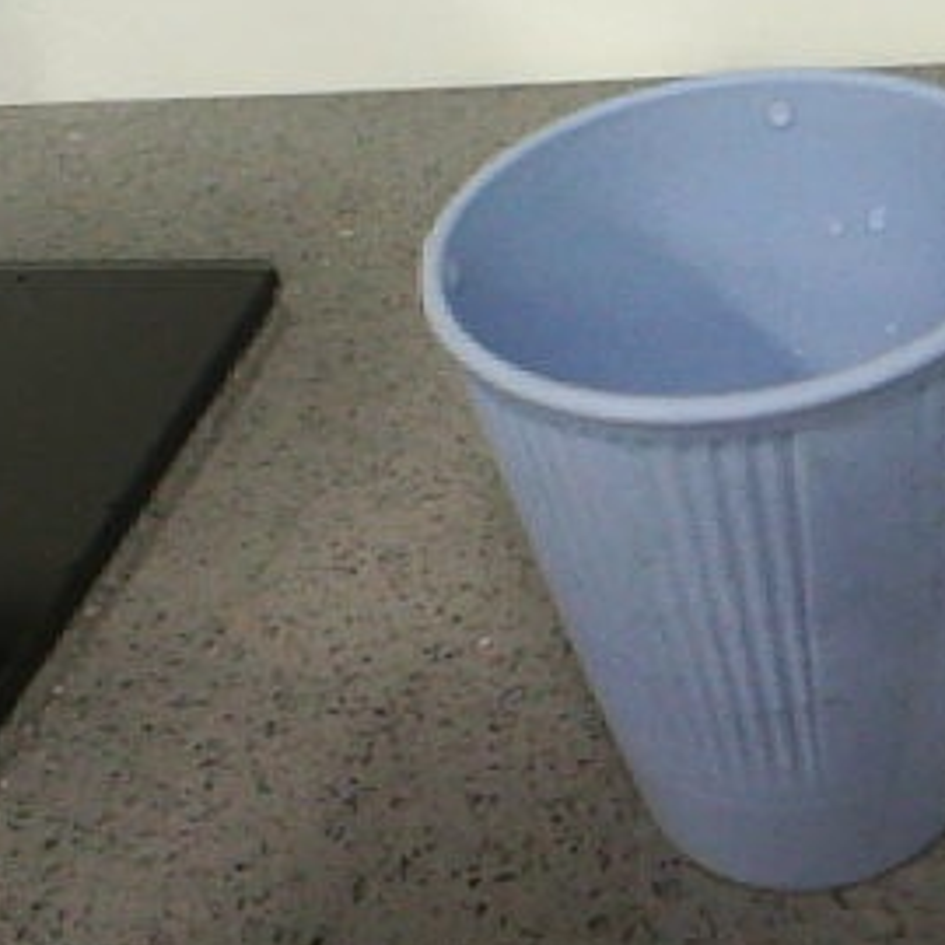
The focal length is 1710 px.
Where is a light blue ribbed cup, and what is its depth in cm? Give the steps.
Position in the image: (729, 302)
Endpoints: (658, 825), (759, 76)
Apparent span = √((759 - 658)² + (825 - 76)²) = 756 px
Real span ≈ 11.6 cm
Depth = focal length · real span / apparent span = 1710 · 11.6 / 756 = 26.2 cm
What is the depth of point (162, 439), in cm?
38.1
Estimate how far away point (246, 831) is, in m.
0.30
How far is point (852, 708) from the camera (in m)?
0.23
